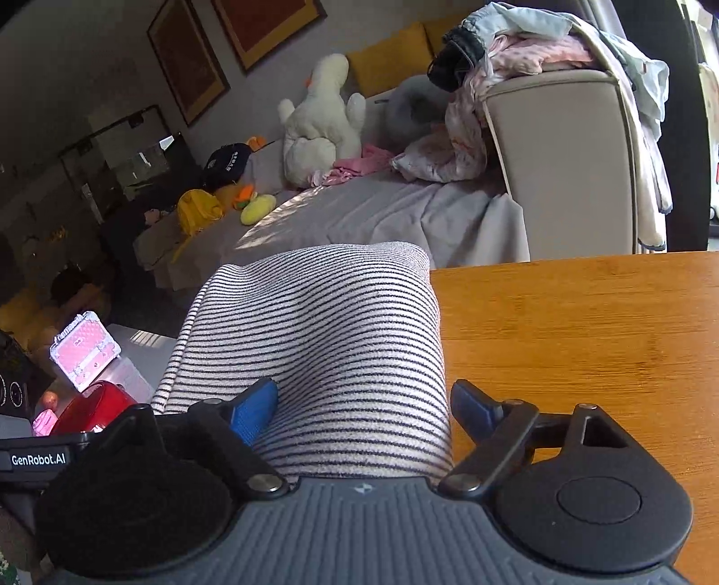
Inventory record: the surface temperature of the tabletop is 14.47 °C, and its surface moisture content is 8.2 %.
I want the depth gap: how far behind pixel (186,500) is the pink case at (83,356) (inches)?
26.6 in
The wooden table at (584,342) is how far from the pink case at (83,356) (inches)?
43.5 in
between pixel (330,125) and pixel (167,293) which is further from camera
Pixel (167,293)
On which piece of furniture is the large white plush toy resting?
On the sofa
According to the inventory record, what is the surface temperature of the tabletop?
14.47 °C
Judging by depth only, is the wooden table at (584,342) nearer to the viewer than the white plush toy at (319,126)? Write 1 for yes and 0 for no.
1
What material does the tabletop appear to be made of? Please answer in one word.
Wood
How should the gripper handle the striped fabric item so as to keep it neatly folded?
Grip gently and keep it level
